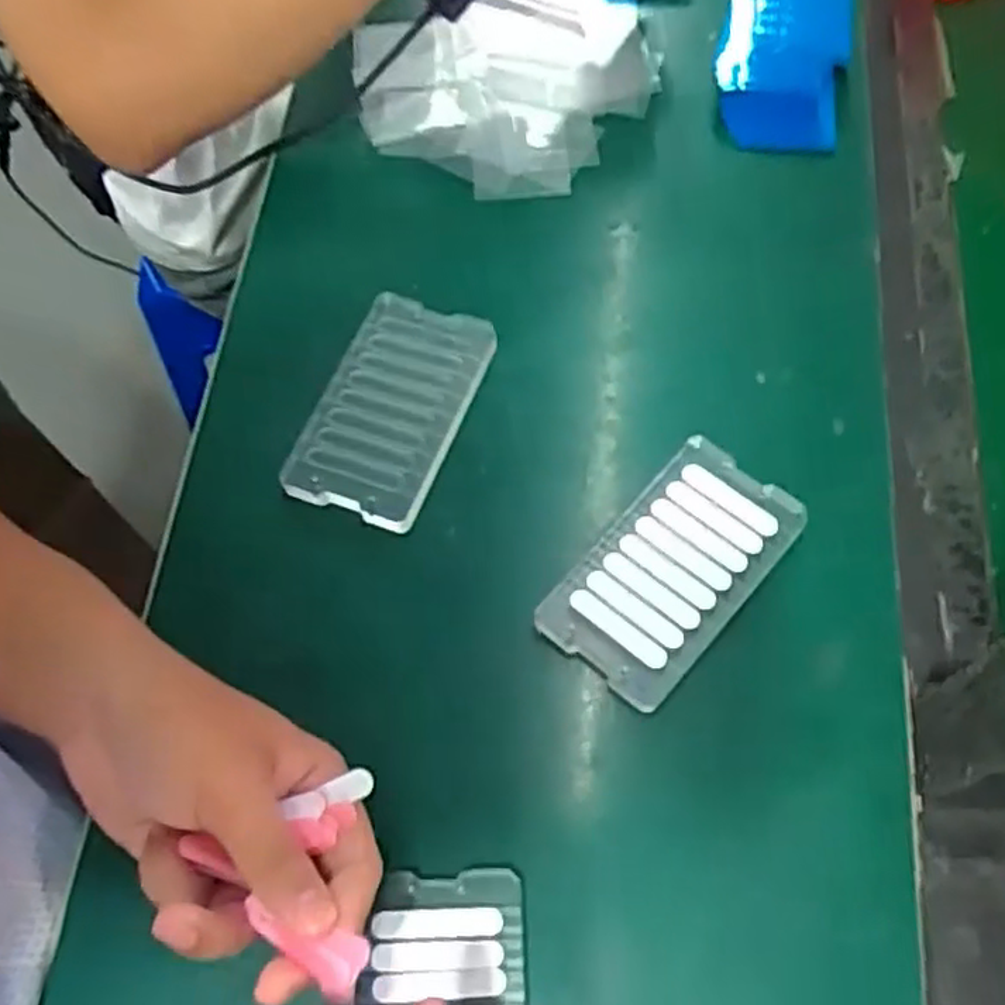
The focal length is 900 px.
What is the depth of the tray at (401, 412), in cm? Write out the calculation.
Endpoints: (468, 315), (365, 524)
Physical size ≈ 11.7 cm
Apparent size = sqrt((468 - 365)^2 + (524 - 315)^2) = 233 px
Depth = focal length * physical size / apparent size = 900 * 11.7 / 233 = 45.2 cm
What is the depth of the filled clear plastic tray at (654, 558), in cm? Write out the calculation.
Endpoints: (778, 487), (610, 690)
Physical size ≈ 12.1 cm
Apparent size = sqrt((778 - 610)^2 + (690 - 487)^2) = 264 px
Depth = focal length * physical size / apparent size = 900 * 12.1 / 264 = 41.2 cm
